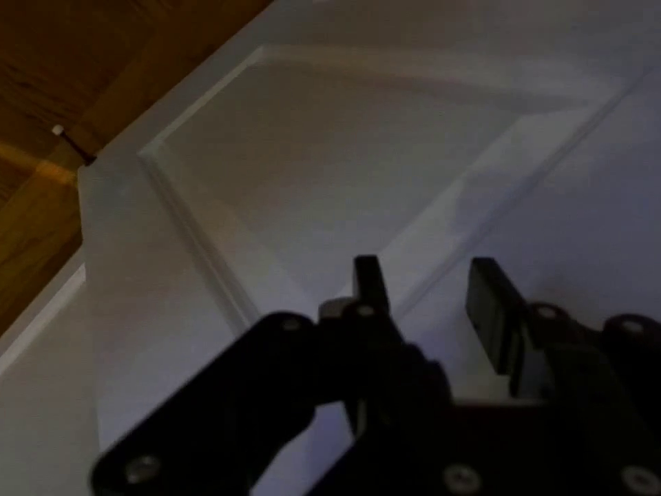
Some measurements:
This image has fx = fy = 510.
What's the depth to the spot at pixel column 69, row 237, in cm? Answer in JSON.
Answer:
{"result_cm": 97.6}
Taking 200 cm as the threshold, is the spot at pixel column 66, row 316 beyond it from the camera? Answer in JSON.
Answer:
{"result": false}
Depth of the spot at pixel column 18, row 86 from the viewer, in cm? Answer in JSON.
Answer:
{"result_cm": 86.1}
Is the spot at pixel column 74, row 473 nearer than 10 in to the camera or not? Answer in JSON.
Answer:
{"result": false}
